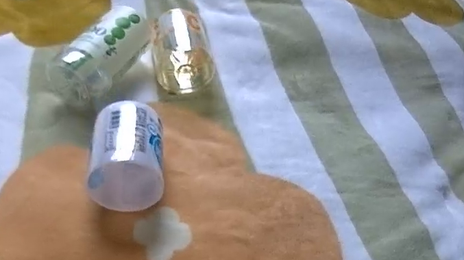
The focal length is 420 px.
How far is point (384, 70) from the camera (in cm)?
49.3
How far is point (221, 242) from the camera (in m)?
0.327
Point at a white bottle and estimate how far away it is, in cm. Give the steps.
Location: (125, 180)
Opposite edges: (125, 100), (125, 211)
Apparent size = 211 - 100 = 111 px
Physical size ≈ 9.0 cm
Depth = focal length · physical size / apparent size = 420 · 9.0 / 111 = 34.1 cm
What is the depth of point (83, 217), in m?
0.325
